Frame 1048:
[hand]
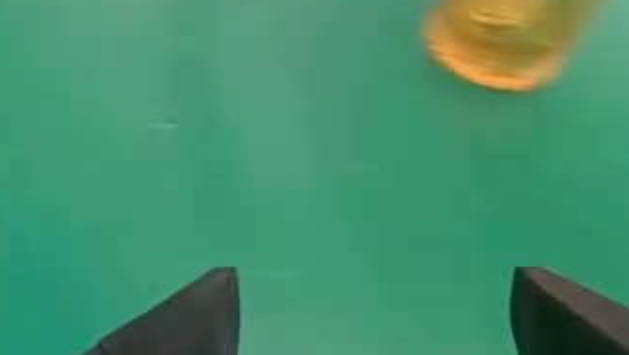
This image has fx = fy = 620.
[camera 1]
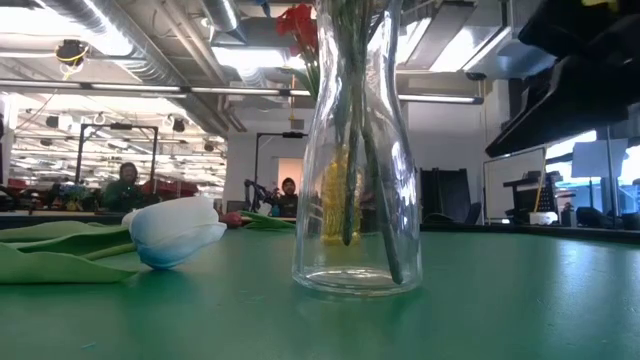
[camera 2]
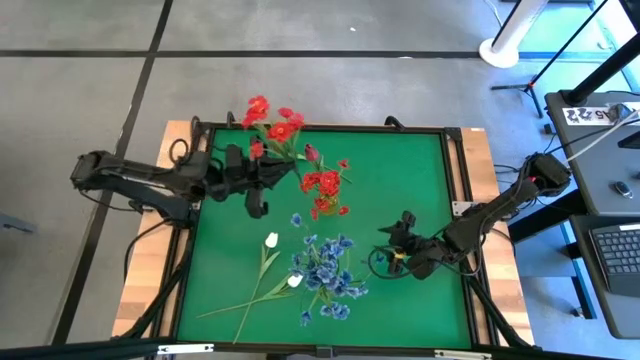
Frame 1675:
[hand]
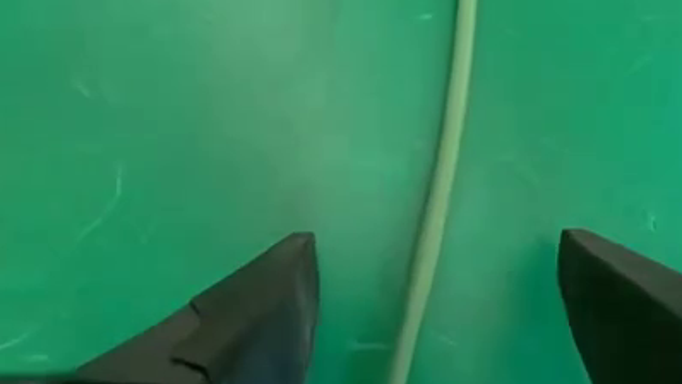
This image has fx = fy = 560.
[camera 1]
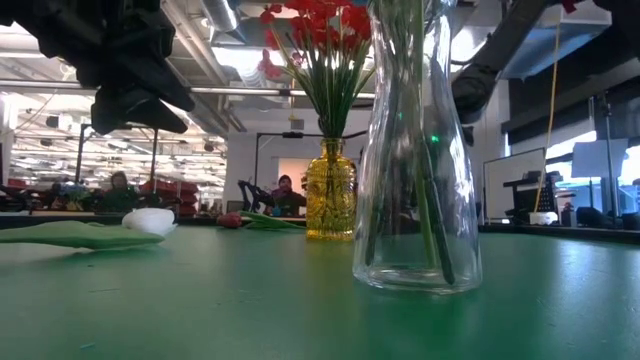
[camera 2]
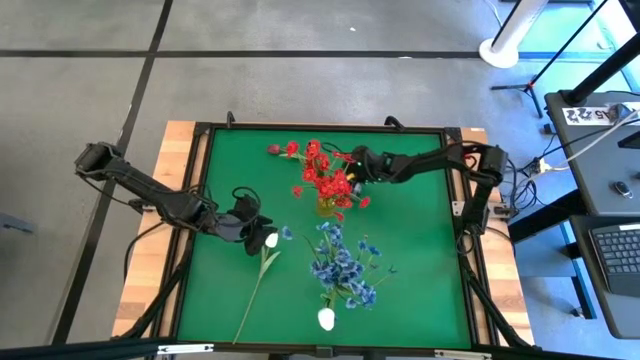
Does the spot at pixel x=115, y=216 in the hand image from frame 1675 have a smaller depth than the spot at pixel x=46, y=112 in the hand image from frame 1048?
Yes.

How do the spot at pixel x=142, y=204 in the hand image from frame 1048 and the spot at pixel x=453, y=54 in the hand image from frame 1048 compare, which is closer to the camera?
The spot at pixel x=142, y=204 in the hand image from frame 1048.

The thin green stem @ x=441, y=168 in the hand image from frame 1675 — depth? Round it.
10 centimetres.

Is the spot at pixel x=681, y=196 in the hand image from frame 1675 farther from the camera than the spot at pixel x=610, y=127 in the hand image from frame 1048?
No.

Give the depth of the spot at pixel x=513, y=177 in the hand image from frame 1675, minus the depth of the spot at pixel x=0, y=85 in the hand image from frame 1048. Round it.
-14 centimetres.

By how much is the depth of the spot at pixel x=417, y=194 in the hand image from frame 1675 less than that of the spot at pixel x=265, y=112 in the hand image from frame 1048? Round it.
15 centimetres.

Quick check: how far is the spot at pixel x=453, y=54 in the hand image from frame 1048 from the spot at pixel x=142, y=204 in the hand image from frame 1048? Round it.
14 centimetres.

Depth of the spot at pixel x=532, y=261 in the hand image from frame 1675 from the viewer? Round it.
10 centimetres.

